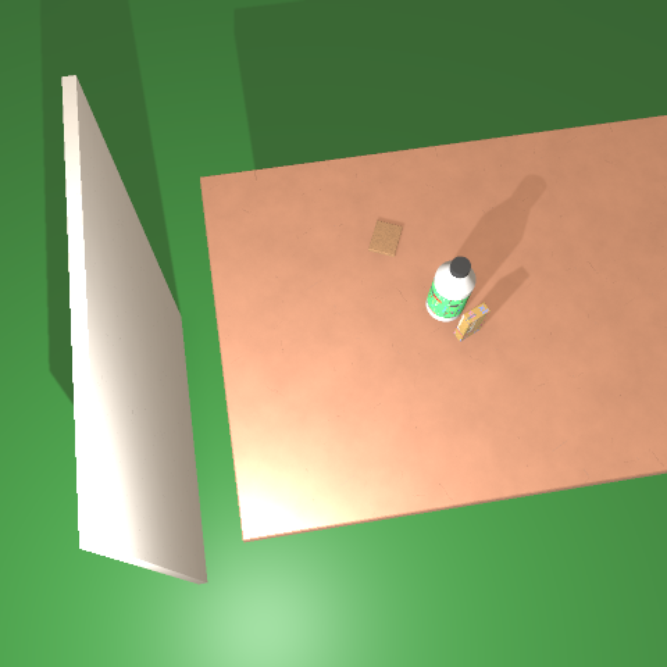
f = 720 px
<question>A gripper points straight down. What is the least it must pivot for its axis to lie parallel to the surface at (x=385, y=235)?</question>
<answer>Approx. 90 degrees.</answer>
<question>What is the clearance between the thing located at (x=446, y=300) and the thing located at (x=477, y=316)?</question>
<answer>Approx. 19 mm.</answer>
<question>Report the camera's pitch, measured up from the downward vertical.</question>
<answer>Approx. 22 degrees.</answer>
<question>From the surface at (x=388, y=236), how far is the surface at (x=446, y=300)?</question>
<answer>Approx. 183 mm.</answer>
